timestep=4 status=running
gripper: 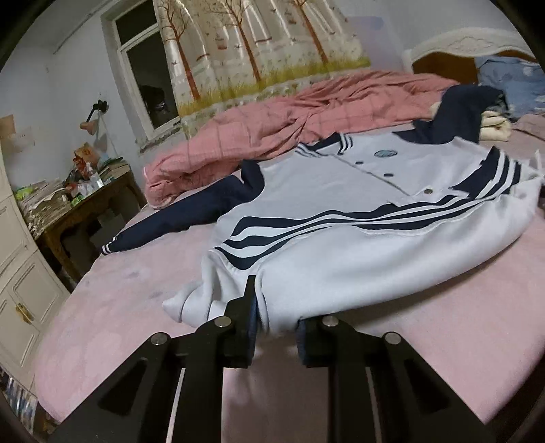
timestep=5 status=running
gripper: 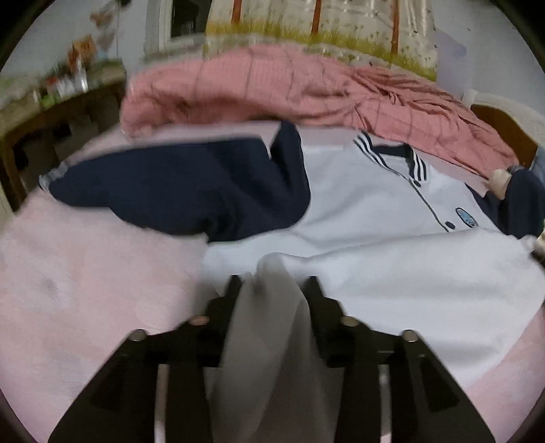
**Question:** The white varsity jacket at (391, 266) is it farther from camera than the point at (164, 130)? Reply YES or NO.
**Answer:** NO.

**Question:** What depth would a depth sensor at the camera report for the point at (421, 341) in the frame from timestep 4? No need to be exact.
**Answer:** 4in.

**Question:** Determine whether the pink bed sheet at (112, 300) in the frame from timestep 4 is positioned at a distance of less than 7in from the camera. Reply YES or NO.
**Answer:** NO.

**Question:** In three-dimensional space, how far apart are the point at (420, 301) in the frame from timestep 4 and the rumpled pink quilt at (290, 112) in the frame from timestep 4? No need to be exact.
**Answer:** 33in.

